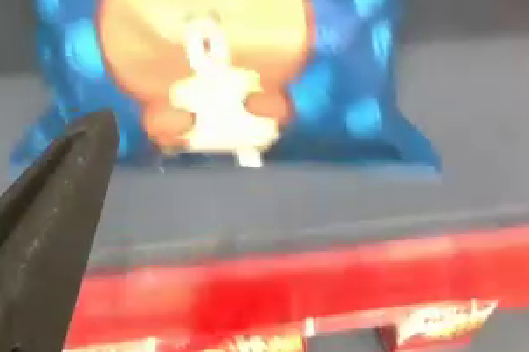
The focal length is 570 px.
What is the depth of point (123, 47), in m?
0.234
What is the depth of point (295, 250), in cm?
26.6
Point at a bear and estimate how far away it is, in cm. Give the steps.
Position in the image: (206, 13)
Edge pixels: (96, 19), (310, 52)
Apparent span = √((310 − 96)² + (52 − 19)²) = 217 px
Actual span ≈ 8.9 cm
Distance from the camera = focal length × actual span ÷ apparent span = 570 × 8.9 ÷ 217 = 23.4 cm
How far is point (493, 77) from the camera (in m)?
0.337
